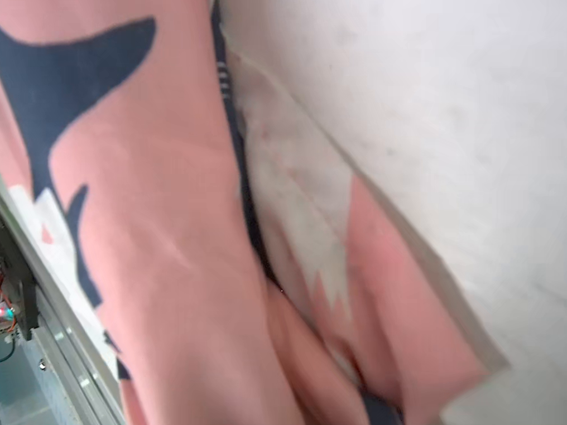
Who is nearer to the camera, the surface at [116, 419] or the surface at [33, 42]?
The surface at [33, 42].
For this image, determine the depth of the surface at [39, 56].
Around 68 mm.
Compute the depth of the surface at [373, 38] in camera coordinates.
Around 66 mm.
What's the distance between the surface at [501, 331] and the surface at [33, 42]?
Around 94 mm.
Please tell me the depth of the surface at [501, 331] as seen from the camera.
Around 63 mm.
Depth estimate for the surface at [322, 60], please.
Around 73 mm.
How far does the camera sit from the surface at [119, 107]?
Around 68 mm.
